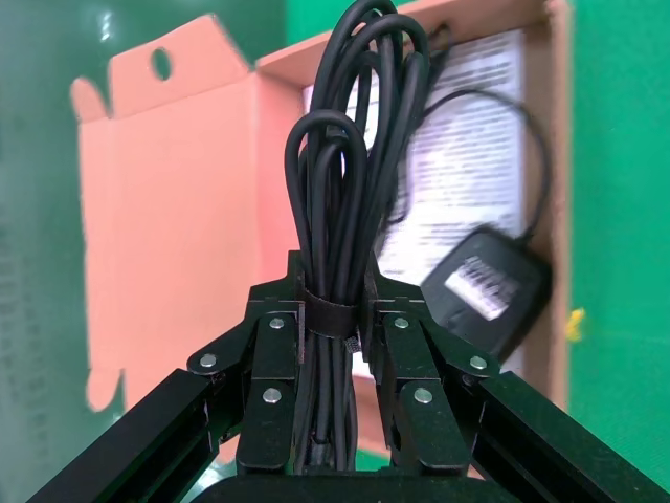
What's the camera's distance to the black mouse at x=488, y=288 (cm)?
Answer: 23.4 centimetres or so.
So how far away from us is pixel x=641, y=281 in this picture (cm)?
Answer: The camera is 21.3 centimetres from pixel x=641, y=281.
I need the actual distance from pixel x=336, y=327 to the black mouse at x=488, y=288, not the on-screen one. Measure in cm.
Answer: That's roughly 11.9 centimetres.
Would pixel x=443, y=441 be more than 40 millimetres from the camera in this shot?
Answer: yes
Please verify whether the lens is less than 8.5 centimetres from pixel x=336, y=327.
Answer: no
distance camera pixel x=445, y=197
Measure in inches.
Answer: 10.1 inches or so.
